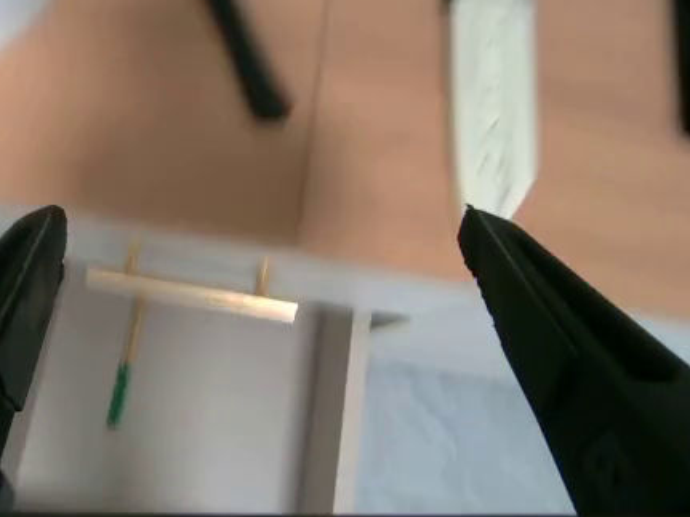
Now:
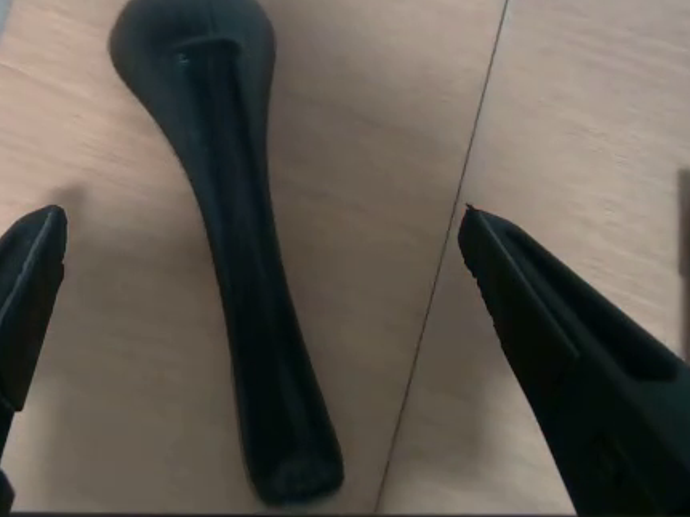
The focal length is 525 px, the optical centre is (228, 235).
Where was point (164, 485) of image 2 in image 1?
[211, 148]
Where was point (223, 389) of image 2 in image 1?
[229, 106]
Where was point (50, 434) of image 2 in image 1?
[152, 137]
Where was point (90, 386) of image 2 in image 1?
[165, 115]
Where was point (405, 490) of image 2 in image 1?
[323, 134]
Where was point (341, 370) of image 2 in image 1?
[284, 91]
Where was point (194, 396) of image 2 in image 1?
[216, 111]
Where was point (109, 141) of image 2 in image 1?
[143, 6]
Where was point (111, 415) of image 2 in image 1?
[179, 125]
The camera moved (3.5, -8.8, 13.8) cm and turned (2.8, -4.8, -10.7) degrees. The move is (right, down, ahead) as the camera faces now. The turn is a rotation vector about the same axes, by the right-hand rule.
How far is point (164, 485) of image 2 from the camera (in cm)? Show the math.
Match in image 1: (211, 148)
Lens distortion: small
Without the rotation = (211, 148) rotated by (-2.8, 4.8, 10.7) degrees = (269, 176)
Shift in y = 176 - 485 = -309 px
Pixels from centre = 176 - 235 = -59 px
Depth = (focal length · move down - pixels from centre · move ahead) / shift = (525 · (-8.8) - (-59) · 13.8) / (-309) = (-4620 - (-814.2)) / (-309) = -3805.8 / (-309) = 12.3 cm
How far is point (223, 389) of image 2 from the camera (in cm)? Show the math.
Match in image 1: (229, 106)
Lens distortion: small
Without the rotation = (229, 106) rotated by (-2.8, 4.8, 10.7) degrees = (294, 139)
Shift in y = 139 - 389 = -250 px
Pixels from centre = 139 - 235 = -96 px
Depth = (focal length · move down - pixels from centre · move ahead) / shift = (525 · (-8.8) - (-96) · 13.8) / (-250) = (-4620 - (-1324.8)) / (-250) = -3295.2 / (-250) = 13.2 cm
